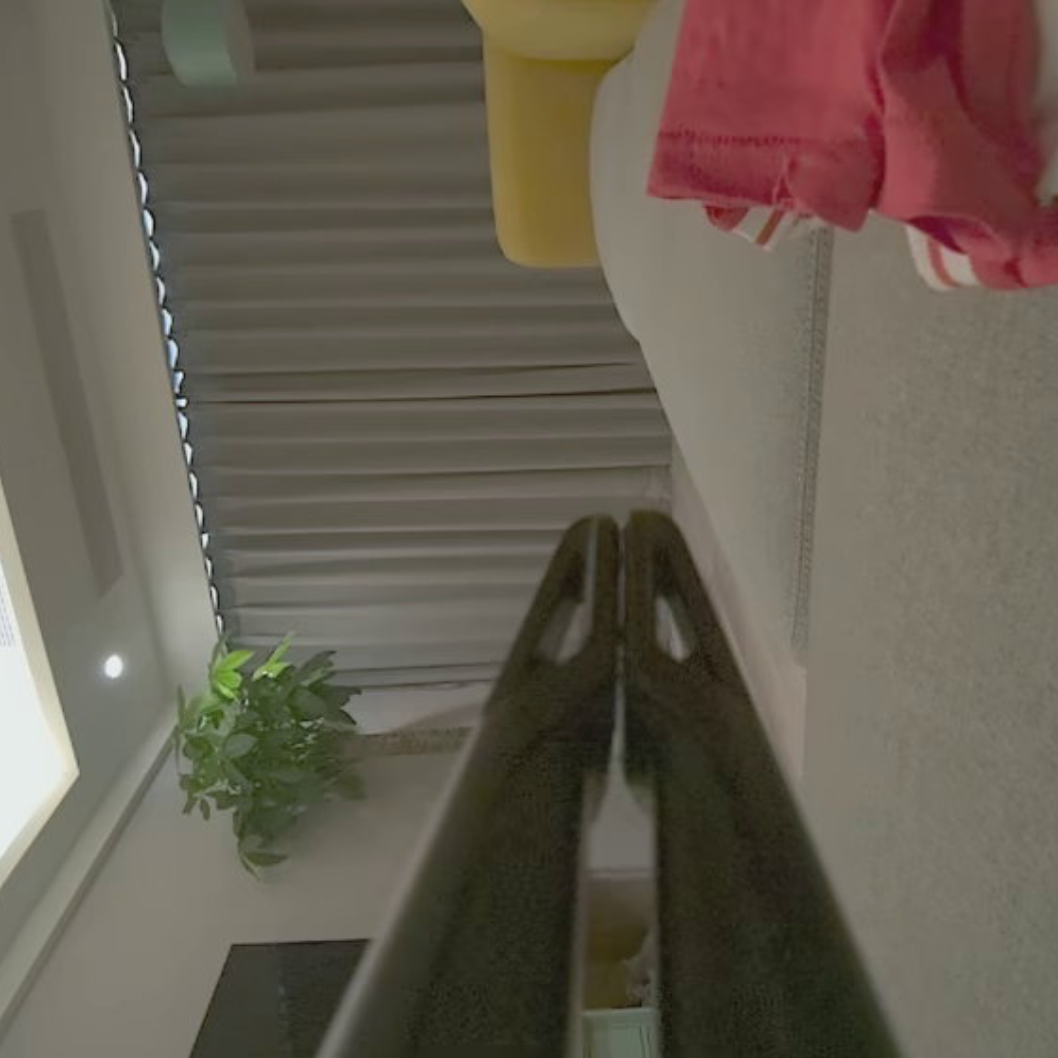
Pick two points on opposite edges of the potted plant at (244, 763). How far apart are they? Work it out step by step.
Physical span ≈ 77.2 cm
Endpoints: (186, 812), (340, 684)
Span in the image = √((340 - 186)² + (812 - 684)²) = 200 px
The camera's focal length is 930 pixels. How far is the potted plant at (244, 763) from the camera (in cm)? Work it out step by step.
Distance = focal length × physical span / span in the image = 930 × 77.2 / 200 = 359.0 cm
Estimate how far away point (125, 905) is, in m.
3.139
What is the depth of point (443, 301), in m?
3.705
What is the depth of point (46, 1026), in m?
2.726
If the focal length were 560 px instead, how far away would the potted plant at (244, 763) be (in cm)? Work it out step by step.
Distance = focal length × physical span / span in the image = 560 × 77.2 / 200 = 216.2 cm
